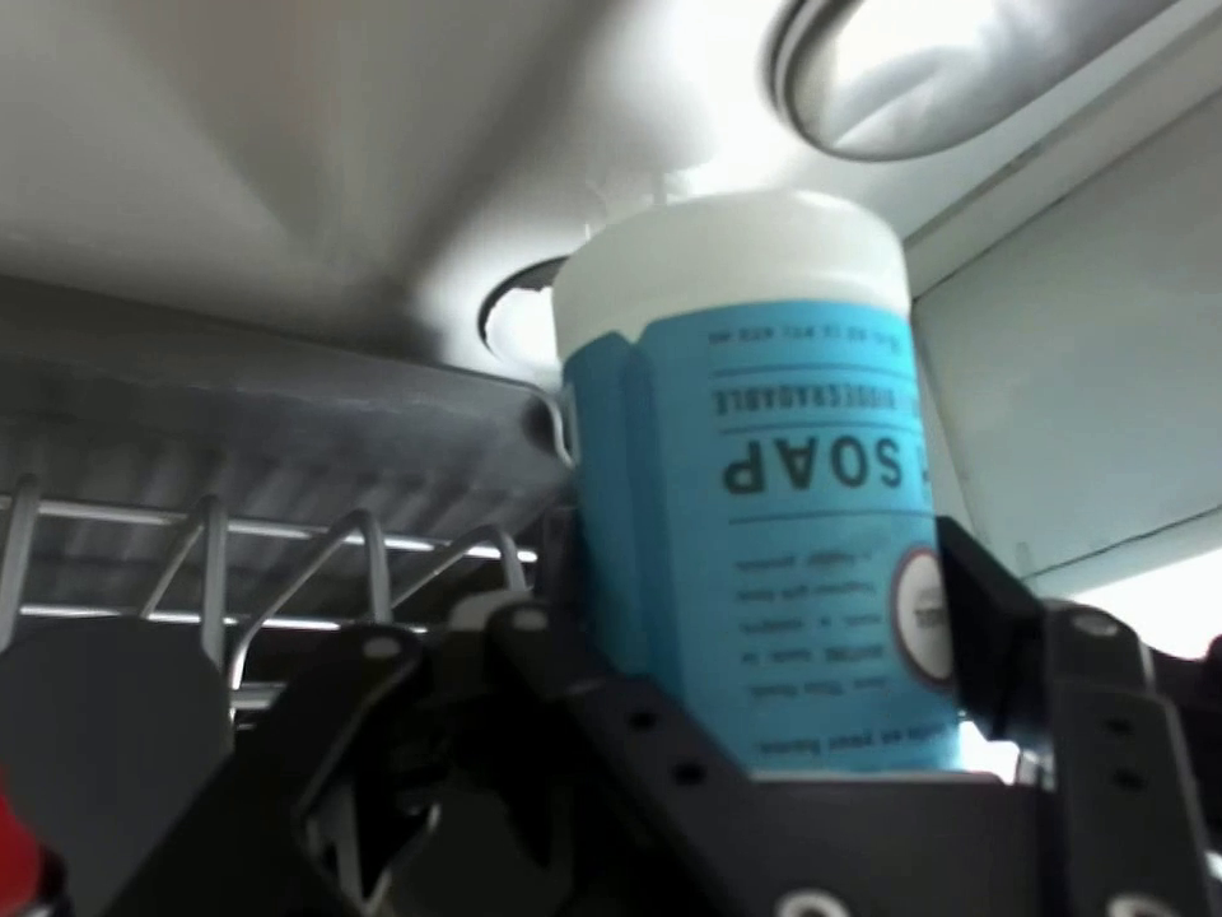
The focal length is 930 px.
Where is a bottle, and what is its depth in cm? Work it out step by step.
Pixel: (732, 301)
Edges: (580, 510), (926, 472)
Apparent size = √((926 − 580)² + (510 − 472)²) = 348 px
Real size ≈ 5.3 cm
Depth = focal length × real size ÷ apparent size = 930 × 5.3 ÷ 348 = 14.2 cm
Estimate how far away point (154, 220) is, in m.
0.179
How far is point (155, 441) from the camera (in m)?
0.213
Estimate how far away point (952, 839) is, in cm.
8.7
